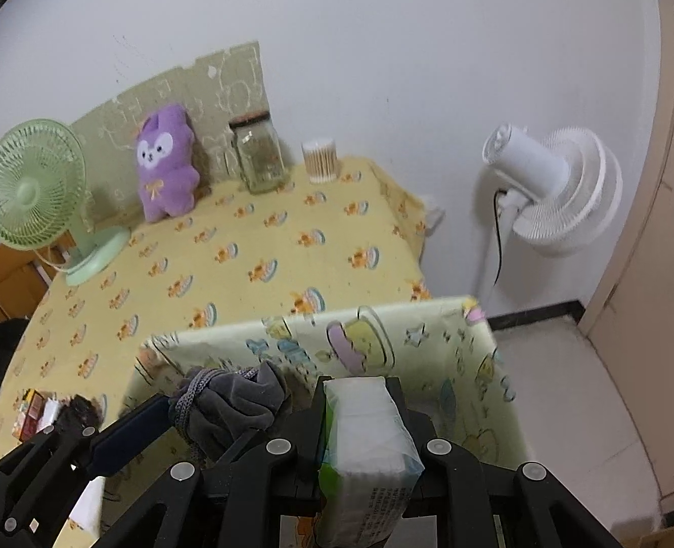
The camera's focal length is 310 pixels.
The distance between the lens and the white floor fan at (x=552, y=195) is 18.3 inches.
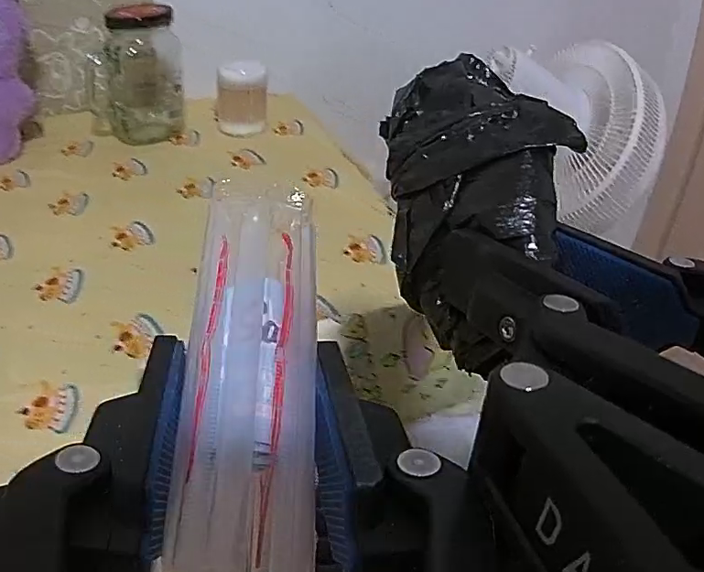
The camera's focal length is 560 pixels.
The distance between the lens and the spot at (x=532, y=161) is 5.5 inches.
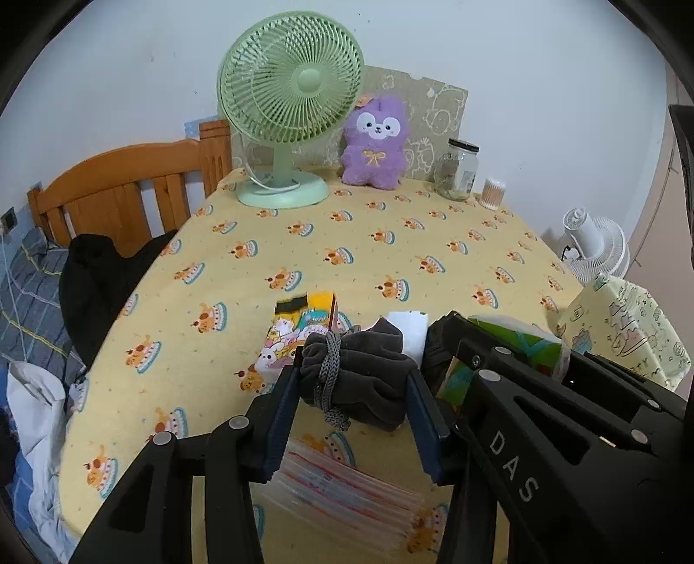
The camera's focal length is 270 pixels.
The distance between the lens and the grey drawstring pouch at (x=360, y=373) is 4.6 inches.
